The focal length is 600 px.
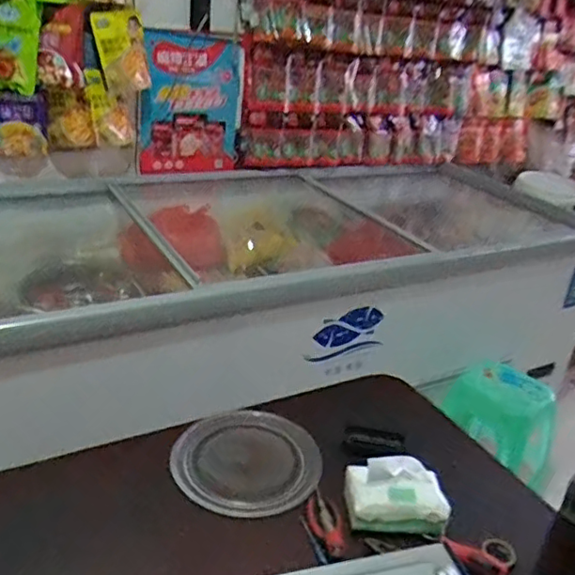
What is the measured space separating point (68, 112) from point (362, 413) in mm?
1434

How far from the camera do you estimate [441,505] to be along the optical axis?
881mm

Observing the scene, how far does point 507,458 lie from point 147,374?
1.268m

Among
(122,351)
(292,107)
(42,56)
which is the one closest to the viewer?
(122,351)

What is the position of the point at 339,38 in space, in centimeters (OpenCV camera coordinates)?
(19.4, -92.6, 222.1)

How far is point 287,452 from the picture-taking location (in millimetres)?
1012

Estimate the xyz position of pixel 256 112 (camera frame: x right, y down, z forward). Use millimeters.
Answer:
(-119, -662, 2259)

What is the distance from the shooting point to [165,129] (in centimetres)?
213.8

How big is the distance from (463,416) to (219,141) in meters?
1.317

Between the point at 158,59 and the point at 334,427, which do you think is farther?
the point at 158,59

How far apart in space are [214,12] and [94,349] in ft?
4.149

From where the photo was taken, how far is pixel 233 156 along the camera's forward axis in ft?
7.575

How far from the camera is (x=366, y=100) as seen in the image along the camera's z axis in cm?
244.8

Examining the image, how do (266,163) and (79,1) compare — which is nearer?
(79,1)

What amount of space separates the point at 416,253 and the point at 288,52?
886 millimetres

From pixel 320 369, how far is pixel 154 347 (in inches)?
17.86

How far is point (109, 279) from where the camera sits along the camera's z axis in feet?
6.535

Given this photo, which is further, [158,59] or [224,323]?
[158,59]

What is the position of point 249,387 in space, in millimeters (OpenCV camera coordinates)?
(-101, 265, 1585)

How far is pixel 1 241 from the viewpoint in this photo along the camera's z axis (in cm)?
206.8

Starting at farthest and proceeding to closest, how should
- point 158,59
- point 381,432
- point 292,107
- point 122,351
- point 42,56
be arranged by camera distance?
point 292,107 → point 158,59 → point 42,56 → point 122,351 → point 381,432

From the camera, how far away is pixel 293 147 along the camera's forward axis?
2.375 metres

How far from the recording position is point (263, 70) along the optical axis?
2.199 meters
